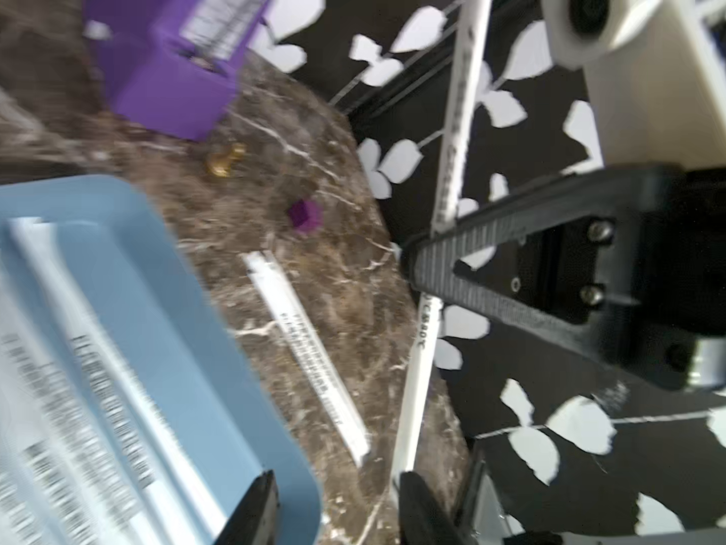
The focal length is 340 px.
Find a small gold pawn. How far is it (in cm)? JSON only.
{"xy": [220, 160], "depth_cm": 33.7}
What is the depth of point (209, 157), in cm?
33.5
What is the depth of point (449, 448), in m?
0.596
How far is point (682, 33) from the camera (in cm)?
10.1
